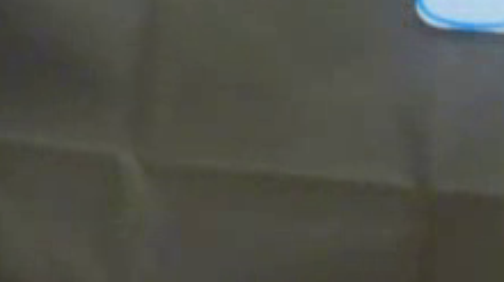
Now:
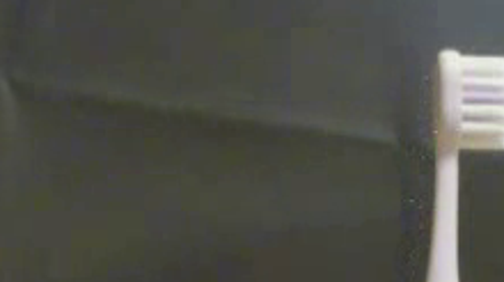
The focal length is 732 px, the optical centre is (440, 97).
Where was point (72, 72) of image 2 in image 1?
[177, 147]
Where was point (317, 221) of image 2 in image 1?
[361, 247]
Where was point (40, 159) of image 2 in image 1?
[158, 210]
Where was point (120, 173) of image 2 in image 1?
[217, 217]
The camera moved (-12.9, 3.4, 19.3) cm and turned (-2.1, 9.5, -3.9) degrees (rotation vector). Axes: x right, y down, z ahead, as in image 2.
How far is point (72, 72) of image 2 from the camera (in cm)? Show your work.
Same point in image 1: (177, 147)
Lens distortion: too large to triangulate
Depth ≈ 53.9 cm
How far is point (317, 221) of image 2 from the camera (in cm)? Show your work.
Same point in image 1: (361, 247)
Lens distortion: too large to triangulate
Depth ≈ 58.3 cm
